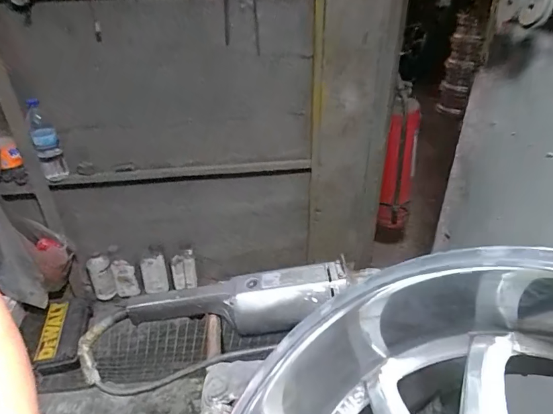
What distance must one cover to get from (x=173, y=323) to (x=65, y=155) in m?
0.658

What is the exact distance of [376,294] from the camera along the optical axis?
1.303 feet

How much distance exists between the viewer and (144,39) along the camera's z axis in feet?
3.756

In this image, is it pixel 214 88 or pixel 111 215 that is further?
pixel 111 215

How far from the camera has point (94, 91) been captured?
1182mm

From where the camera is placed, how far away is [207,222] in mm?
1487

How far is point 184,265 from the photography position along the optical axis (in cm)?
147.1

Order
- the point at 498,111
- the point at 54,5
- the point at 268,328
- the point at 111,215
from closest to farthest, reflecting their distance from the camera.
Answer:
the point at 268,328, the point at 498,111, the point at 54,5, the point at 111,215

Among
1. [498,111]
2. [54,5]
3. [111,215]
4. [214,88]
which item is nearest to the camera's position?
[498,111]

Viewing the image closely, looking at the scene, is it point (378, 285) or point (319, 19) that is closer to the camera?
point (378, 285)

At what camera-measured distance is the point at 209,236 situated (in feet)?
4.916

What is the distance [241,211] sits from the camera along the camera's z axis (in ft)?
4.853

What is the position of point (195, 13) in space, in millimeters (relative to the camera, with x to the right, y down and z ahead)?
(-224, -539, 1117)

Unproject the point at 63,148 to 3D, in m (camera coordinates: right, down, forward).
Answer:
(-0.645, -0.178, 1.219)

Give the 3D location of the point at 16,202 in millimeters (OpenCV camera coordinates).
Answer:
(-809, -14, 1253)

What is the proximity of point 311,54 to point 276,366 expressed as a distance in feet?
3.205

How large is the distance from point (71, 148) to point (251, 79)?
588 millimetres

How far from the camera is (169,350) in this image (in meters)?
1.373

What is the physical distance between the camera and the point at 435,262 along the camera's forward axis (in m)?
0.371

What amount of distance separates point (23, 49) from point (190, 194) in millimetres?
651

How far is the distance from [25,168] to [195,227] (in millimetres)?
566

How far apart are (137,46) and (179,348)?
97.2cm

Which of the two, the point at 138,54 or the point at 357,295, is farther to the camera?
the point at 138,54
